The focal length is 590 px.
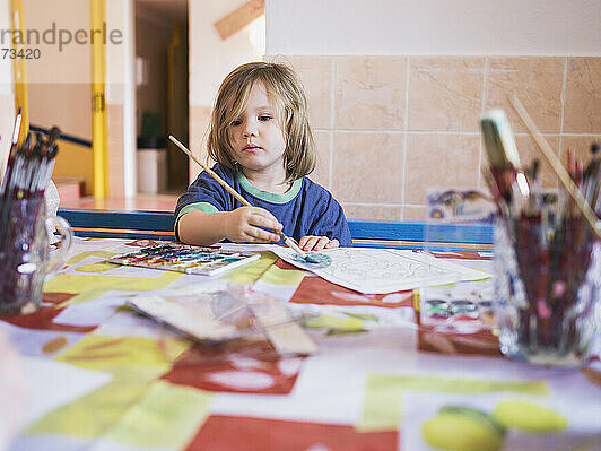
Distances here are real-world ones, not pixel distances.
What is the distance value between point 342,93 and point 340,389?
1.45 meters

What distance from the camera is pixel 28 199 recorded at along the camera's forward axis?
1.97 feet

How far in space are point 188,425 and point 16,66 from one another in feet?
17.1

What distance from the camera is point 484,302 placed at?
66 centimetres

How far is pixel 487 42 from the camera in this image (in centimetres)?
172

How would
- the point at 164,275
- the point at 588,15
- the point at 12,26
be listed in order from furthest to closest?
1. the point at 12,26
2. the point at 588,15
3. the point at 164,275

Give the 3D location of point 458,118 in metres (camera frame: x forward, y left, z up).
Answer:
(1.75, -0.47, 0.32)

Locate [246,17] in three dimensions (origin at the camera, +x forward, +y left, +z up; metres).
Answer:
(4.38, 0.40, 1.54)

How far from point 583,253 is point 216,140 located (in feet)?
3.51

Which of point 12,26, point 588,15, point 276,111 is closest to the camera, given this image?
point 276,111

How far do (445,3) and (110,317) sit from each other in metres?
1.48

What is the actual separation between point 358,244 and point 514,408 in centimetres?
107

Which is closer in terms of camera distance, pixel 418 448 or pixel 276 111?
pixel 418 448

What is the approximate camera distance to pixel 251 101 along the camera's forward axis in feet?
4.41

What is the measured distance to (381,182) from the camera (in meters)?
1.81

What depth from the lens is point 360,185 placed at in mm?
1817

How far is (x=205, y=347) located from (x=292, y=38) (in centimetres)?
146

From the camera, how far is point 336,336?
0.55 m

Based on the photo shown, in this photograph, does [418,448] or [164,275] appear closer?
[418,448]

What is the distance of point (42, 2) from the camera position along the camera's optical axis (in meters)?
5.07

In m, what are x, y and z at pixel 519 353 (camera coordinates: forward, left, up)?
(0.49, -0.18, -0.10)

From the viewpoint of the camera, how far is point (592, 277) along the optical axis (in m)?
0.47

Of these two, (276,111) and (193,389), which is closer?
(193,389)
